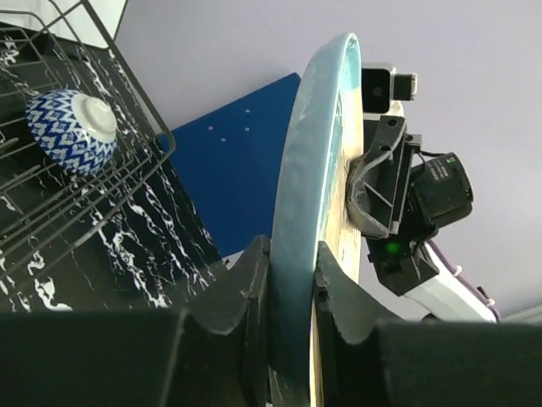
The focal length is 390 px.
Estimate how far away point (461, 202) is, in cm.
38.5
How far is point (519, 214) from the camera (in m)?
0.809
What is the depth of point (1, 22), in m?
0.490
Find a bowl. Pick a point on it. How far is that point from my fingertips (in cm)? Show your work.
Where the fingertips would meet: at (293, 245), depth ≈ 14.9 cm
Bowl: at (71, 124), depth ≈ 45.9 cm
Forward = object depth - fingertip depth = 45.9 - 14.9 = 31.0 cm
Right of the fingertips ≈ -26.5 cm
Down from the fingertips ≈ -10.2 cm
Total distance = sqrt(forward^2 + right^2 + down^2) = sqrt(31.0^2 + (-26.5)^2 + (-10.2)^2) = 42.0 cm
